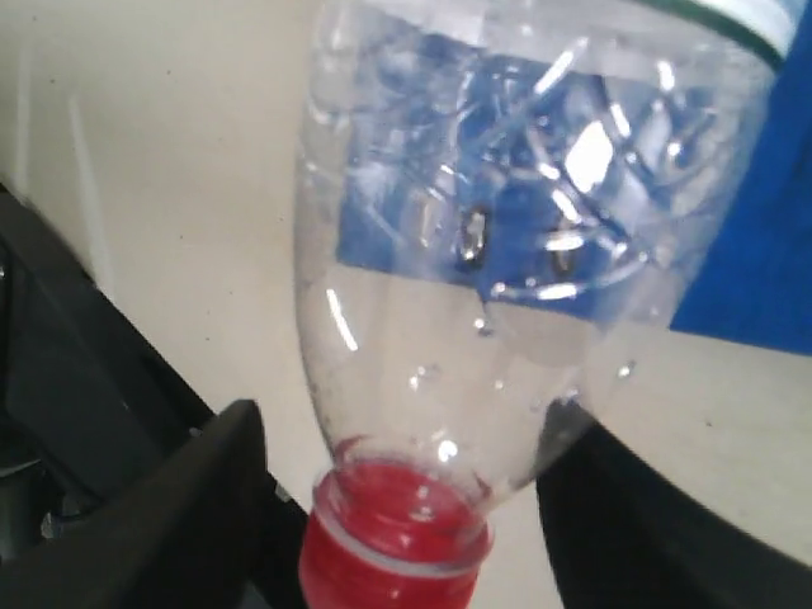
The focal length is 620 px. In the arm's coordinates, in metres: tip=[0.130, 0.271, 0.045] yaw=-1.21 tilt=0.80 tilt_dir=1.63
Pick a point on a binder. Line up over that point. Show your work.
Binder: pixel (747, 254)
Going straight down, the gripper lands at: (550, 385)
Offset right in the picture: about 0.049 m
Offset up in the picture: about 0.039 m
Picture right, in the arm's axes = (cos(yaw), sin(yaw)) = (cos(-1.21), sin(-1.21)) = (0.353, -0.936)
Picture up, in the arm's axes = (-sin(yaw), cos(yaw)) = (0.936, 0.353)
Move = offset right * picture right + offset up * picture up = 0.049 * (0.353, -0.936) + 0.039 * (0.936, 0.353) = (0.054, -0.032) m
Target = tip + move = (0.130, 0.271) + (0.054, -0.032) = (0.184, 0.239) m
Distance to move = sqrt(0.054^2 + (-0.032)^2) = 0.063 m
Already lined up (within 0.02 m)? 0.063 >= 0.02, so no
